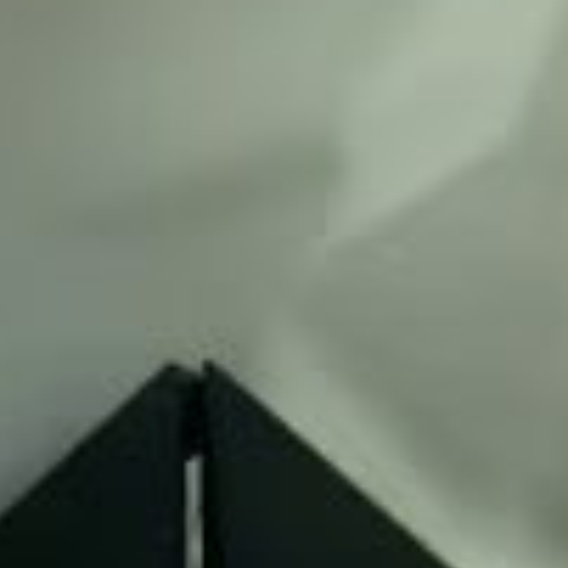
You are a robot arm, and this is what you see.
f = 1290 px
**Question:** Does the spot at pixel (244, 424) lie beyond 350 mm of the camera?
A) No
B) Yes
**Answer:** A)

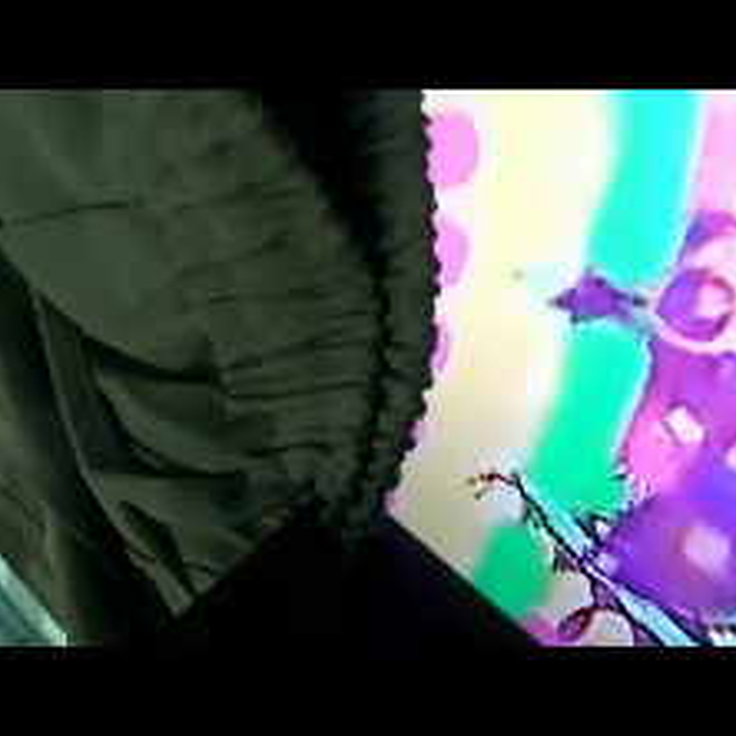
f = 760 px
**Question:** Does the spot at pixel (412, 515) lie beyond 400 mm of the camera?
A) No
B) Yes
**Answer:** A)

